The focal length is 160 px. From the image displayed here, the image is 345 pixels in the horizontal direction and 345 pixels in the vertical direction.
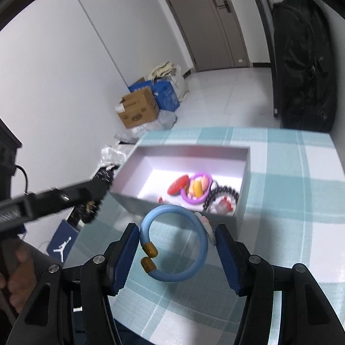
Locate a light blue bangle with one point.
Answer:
(176, 242)

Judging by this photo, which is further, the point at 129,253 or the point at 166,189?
the point at 166,189

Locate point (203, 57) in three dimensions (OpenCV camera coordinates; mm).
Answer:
(438, -1730, 1969)

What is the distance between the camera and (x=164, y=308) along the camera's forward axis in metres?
0.141

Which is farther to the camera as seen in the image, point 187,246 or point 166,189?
point 166,189

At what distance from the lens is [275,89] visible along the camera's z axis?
77.1 cm

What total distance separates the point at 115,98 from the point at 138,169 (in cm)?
113.4

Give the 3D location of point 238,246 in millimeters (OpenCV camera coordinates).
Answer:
(39, 43, 84)

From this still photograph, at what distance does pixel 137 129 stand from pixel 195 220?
1130 mm

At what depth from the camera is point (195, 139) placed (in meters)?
0.333

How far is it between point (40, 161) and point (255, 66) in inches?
101.88

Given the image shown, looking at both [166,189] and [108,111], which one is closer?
[166,189]

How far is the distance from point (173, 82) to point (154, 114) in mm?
490

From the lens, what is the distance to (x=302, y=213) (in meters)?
0.154

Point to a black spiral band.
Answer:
(222,195)

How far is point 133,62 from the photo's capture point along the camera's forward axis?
1.254 metres

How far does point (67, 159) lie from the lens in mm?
902

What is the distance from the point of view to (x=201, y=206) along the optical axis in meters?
0.217

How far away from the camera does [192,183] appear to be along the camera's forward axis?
0.719ft
